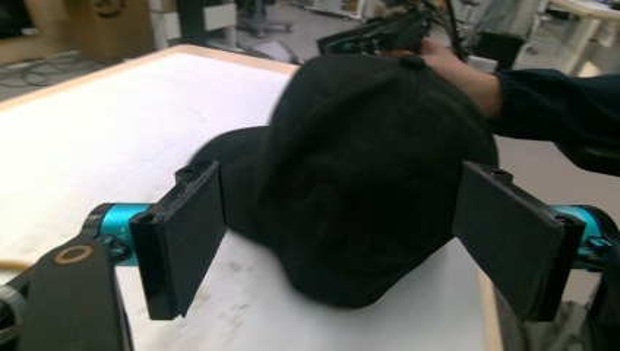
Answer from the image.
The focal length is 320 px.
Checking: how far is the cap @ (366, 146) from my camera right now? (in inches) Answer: 6.9 inches
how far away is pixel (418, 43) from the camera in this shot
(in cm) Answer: 36.0 centimeters
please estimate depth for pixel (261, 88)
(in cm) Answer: 50.5 centimeters
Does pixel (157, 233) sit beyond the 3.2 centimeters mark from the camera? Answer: Yes
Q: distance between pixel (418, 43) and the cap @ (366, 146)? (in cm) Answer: 24.6 centimeters
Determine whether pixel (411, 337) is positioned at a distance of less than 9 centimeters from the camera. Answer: No
